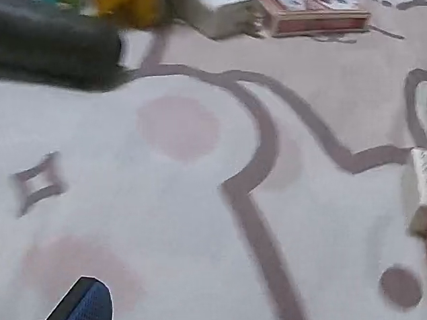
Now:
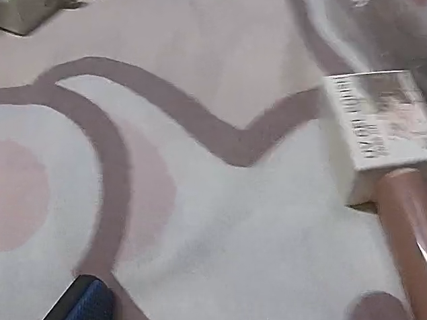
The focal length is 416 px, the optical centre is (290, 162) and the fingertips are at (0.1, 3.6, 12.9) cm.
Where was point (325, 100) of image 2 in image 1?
[411, 159]
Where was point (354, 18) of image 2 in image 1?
out of view
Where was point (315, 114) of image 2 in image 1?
[402, 163]
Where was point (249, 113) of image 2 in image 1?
[361, 147]
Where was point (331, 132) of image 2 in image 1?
[410, 178]
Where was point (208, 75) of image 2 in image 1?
[341, 116]
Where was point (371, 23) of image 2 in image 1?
out of view
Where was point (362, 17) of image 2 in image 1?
out of view
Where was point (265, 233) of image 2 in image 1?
[351, 213]
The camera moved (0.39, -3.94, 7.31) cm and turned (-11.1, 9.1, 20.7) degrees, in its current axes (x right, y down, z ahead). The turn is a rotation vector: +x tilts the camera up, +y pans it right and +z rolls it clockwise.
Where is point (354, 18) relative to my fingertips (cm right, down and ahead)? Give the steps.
In image 1: out of view, so can't triangulate
Depth by eye: about 16.7 cm
Right of the camera: about 2.7 cm
Down from the camera: about -6.1 cm
Offset = (right, down, depth) - fingertips = (2.7, -6.1, 16.7) - (0.1, 3.6, 12.9) = (2.6, -9.7, 3.8) cm
Would closing now pinch that exact spot? no
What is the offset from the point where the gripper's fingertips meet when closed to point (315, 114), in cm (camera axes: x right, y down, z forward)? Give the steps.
In image 1: (402, 163)
Lens distortion: small
With the camera's turn undone = (402, 163) rotated by (11.1, -9.1, -20.7) degrees = (315, 56)
Disparity in y = 56 - 114 = -58 px
Pixels from centre = 56 - 162 = -106 px
Depth = (focal length * move down - pixels from centre * move ahead) / disparity = (416 * (-3.94) - (-106) * 7.31) / (-58) = (-1639.04 - (-774.86)) / (-58) = -864.18 / (-58) = 14.9 cm
Right of the camera = (x - centre x) * depth / focal length = (315 - 290) * 14.9 / 416 = 0.9 cm
Down from the camera = (y - centre y) * depth / focal length = (114 - 162) * 14.9 / 416 = -1.7 cm
Offset = (right, down, depth) - fingertips = (0.9, -1.7, 14.9) - (0.1, 3.6, 12.9) = (0.8, -5.3, 2.0) cm
Would closing now pinch that exact spot? no
